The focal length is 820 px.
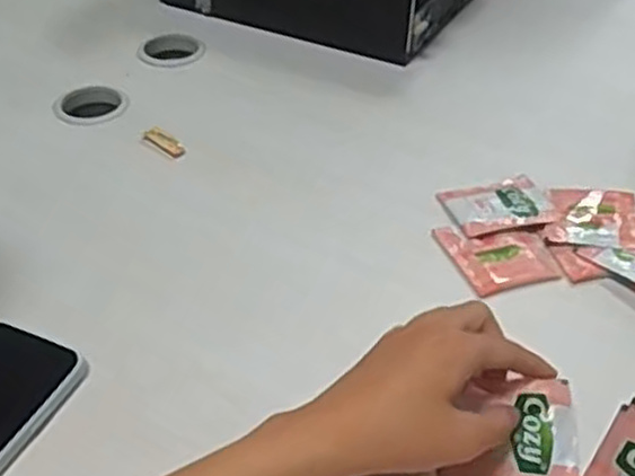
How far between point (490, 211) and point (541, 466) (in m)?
0.224

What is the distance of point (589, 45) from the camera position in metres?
0.847

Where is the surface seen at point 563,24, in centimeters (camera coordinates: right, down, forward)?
(25.1, -21.9, 88.0)

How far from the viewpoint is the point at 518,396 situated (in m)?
0.480

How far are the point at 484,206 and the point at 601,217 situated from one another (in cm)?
8.3

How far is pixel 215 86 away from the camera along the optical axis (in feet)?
2.617

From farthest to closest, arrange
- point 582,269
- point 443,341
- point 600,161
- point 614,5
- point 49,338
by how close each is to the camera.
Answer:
point 614,5, point 600,161, point 582,269, point 49,338, point 443,341

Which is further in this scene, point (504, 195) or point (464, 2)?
point (464, 2)

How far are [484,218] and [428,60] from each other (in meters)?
0.246

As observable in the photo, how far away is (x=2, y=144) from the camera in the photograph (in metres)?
0.682

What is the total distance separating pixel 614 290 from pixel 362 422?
25.3 centimetres

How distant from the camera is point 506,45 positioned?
834mm

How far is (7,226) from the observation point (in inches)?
24.26

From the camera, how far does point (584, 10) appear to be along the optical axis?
90.6cm

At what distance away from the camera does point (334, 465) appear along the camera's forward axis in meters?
0.399

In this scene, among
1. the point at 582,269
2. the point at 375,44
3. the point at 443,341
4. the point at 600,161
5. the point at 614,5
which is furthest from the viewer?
the point at 614,5

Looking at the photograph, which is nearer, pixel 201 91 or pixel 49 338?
pixel 49 338

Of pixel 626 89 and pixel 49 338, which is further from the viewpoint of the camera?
pixel 626 89

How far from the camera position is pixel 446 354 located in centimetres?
43.9

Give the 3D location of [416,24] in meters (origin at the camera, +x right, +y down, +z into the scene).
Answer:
(0.093, -0.201, 0.800)

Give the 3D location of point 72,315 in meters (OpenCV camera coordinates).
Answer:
(-0.168, 0.053, 0.554)

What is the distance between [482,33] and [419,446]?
546 mm

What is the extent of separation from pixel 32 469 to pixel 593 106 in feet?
1.889
